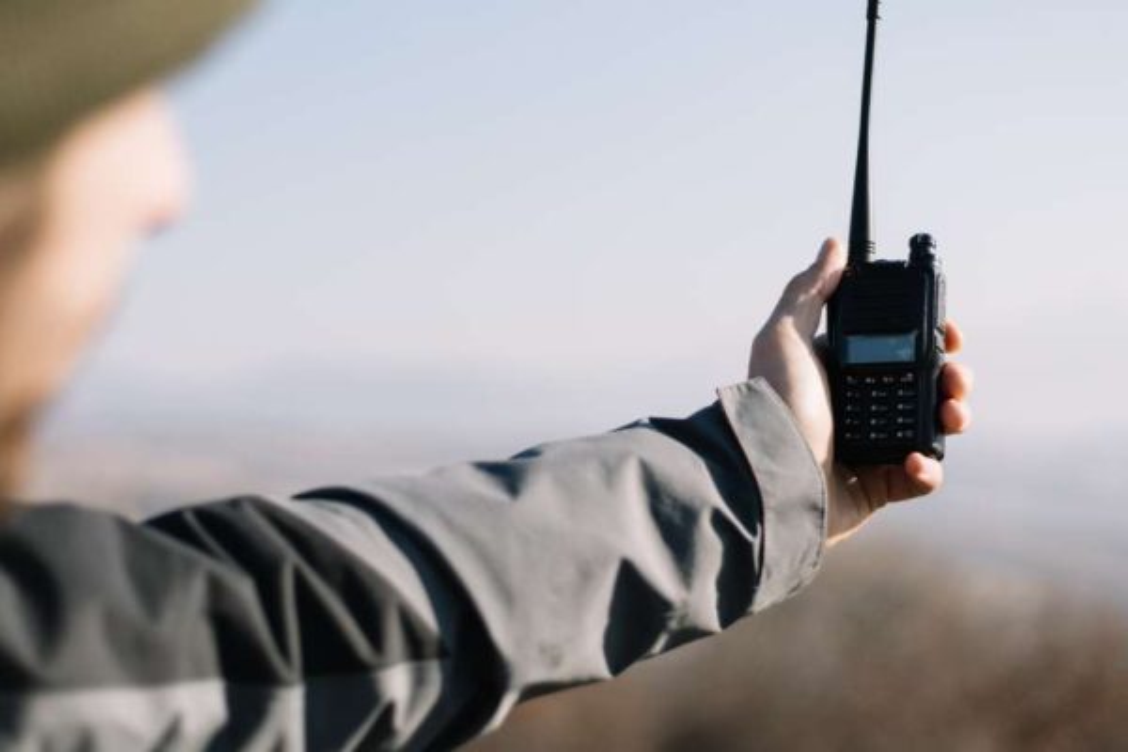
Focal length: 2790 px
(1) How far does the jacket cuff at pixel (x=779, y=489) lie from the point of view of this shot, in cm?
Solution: 142.9 centimeters
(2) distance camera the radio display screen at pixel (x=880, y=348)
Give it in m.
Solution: 1.578 meters
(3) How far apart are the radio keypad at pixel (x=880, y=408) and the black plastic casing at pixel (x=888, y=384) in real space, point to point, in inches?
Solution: 0.9 inches
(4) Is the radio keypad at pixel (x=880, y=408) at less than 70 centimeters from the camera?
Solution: no
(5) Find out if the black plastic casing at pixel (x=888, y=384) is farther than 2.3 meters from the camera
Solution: no
